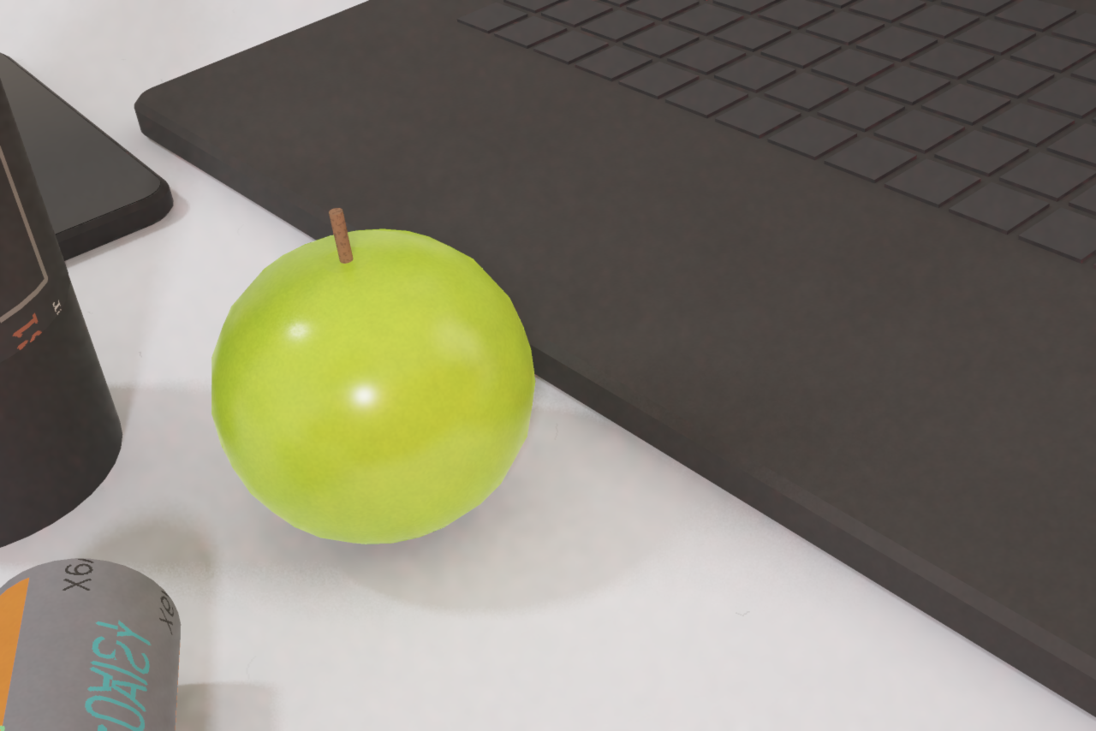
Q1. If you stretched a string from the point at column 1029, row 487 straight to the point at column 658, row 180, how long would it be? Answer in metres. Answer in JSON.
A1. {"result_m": 0.140}

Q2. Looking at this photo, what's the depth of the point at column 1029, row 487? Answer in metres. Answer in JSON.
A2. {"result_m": 0.269}

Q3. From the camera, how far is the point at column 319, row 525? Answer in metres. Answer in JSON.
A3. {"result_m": 0.273}

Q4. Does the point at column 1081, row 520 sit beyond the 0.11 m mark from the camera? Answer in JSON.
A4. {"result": true}

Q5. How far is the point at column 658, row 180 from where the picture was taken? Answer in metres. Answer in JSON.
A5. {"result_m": 0.376}

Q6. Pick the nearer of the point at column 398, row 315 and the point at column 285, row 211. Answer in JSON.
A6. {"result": "point at column 398, row 315"}

